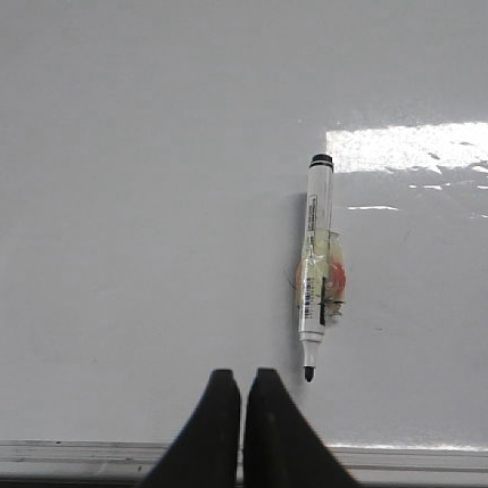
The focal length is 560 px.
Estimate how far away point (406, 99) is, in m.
0.397
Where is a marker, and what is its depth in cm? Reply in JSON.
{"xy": [315, 249], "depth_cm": 32.7}
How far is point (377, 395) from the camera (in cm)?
32.1
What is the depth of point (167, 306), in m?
0.343
